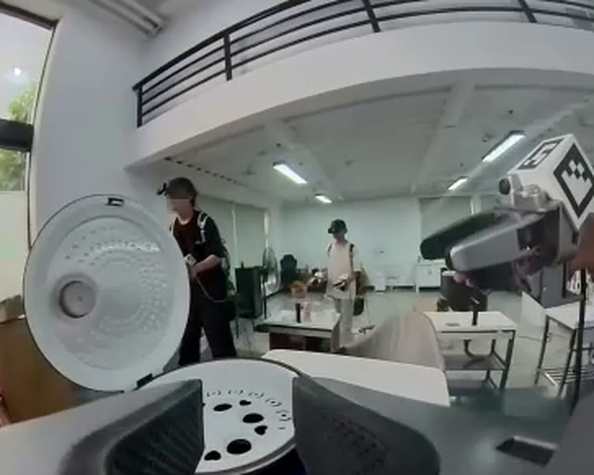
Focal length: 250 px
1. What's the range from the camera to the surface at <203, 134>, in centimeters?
around 234.5 centimeters
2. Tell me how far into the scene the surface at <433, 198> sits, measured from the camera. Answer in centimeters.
around 608.6 centimeters
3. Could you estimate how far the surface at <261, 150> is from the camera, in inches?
around 143.1 inches
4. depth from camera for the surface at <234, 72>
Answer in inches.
around 94.8 inches
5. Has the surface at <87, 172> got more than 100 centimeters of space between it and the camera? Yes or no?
yes
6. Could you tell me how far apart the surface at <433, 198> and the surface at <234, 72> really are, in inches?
around 218.0 inches
